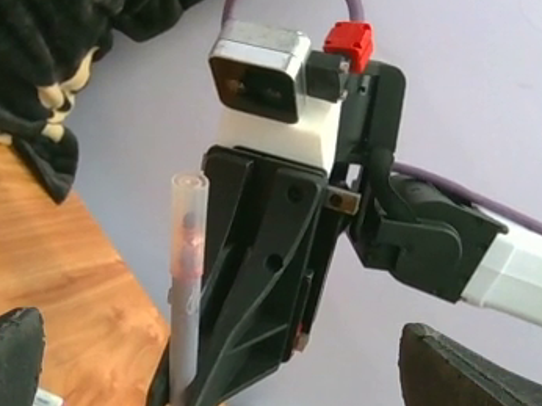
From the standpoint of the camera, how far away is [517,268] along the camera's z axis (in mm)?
386

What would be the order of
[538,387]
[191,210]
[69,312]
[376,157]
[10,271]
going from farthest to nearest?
[69,312] > [10,271] > [376,157] > [191,210] > [538,387]

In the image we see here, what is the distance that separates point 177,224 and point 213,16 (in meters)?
0.609

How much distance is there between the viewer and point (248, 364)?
29.4 cm

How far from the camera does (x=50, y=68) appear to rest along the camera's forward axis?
24.63 inches

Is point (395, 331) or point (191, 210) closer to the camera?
point (191, 210)

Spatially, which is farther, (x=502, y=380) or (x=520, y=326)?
(x=520, y=326)

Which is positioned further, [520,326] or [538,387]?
[520,326]

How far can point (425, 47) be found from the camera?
75.7 centimetres

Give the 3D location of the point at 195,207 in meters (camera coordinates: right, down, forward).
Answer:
(-0.026, 0.002, 0.210)

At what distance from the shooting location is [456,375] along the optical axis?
113 mm

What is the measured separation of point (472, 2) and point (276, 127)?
1.769 ft

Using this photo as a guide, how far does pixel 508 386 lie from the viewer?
0.334 ft

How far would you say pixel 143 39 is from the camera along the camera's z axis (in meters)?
0.713

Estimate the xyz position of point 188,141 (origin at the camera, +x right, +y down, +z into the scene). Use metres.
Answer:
(-0.106, -0.077, 0.784)

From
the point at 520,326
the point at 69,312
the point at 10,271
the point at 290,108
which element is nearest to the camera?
the point at 290,108

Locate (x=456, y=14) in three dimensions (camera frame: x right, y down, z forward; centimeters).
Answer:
(21.4, -21.7, 75.0)

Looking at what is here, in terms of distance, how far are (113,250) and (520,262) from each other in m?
0.498

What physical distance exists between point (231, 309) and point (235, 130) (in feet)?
0.300

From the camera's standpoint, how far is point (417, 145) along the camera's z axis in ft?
2.511

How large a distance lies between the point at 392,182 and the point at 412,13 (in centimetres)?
45.1

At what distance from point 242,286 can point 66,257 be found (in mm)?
407

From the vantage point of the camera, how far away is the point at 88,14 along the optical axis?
0.599 m
